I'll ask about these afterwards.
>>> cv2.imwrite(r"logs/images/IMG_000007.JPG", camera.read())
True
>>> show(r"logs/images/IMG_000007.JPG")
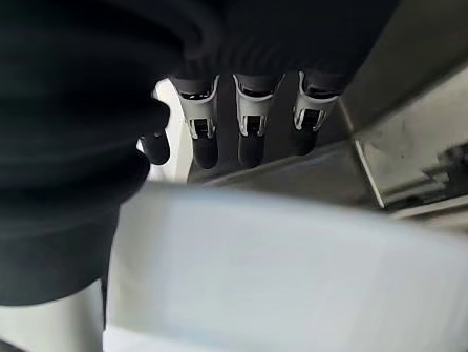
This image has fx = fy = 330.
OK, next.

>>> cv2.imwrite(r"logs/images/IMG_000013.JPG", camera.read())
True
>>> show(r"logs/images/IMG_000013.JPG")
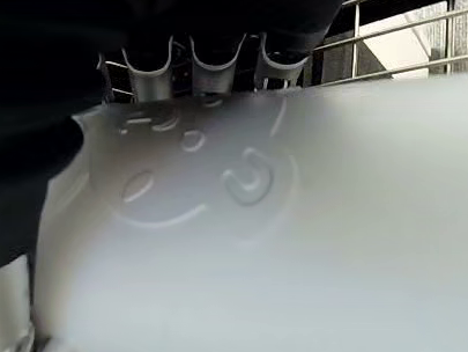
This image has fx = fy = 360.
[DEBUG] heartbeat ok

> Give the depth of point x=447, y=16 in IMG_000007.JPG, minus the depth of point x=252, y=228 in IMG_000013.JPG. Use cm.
6 centimetres
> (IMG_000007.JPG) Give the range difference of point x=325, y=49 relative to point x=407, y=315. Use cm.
-2 centimetres
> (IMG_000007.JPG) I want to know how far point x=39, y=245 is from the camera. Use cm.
6 centimetres
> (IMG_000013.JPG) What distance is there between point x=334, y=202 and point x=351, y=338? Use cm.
3 centimetres
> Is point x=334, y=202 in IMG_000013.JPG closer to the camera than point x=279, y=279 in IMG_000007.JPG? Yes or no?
Yes
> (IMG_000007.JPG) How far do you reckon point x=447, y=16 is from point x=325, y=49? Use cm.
10 centimetres
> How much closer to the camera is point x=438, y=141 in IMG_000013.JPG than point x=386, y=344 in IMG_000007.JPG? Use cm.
2 centimetres
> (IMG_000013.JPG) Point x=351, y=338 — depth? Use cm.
8 centimetres
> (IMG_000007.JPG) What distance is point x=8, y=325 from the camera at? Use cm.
7 centimetres
